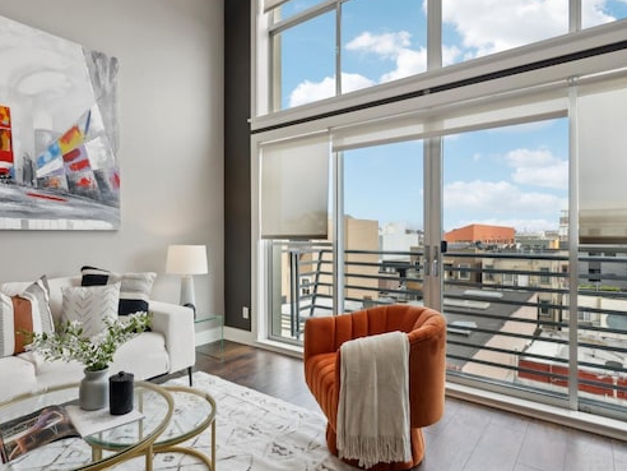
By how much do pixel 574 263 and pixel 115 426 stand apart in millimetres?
2692

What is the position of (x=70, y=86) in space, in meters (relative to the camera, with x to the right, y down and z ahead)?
(-1.89, -1.16, 3.04)

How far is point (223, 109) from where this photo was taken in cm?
443

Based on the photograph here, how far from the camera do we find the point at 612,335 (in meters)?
2.70

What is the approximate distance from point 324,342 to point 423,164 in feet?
5.40

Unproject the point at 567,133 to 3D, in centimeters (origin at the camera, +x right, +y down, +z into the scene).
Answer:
(158, -64, 274)

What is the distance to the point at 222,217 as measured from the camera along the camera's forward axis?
14.4ft

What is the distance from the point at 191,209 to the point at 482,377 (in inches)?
114

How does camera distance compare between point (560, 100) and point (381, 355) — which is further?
point (560, 100)

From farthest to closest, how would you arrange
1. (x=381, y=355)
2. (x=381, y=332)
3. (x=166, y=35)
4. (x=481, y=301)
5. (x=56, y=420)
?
(x=166, y=35), (x=481, y=301), (x=381, y=332), (x=381, y=355), (x=56, y=420)

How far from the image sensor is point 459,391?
118 inches

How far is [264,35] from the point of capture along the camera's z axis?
13.9ft

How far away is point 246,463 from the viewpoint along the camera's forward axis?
201 centimetres

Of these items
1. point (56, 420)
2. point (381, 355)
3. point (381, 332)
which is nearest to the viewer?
point (56, 420)

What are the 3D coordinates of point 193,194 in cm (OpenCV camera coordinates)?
(-122, -41, 405)

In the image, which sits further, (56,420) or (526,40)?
(526,40)

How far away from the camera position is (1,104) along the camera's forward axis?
2647mm

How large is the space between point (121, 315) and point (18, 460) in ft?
4.91

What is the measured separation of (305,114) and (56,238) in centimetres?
236

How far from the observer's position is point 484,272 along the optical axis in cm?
309

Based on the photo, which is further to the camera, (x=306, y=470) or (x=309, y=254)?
(x=309, y=254)

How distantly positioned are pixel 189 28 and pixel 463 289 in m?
3.49

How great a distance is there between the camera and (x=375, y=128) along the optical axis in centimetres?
344
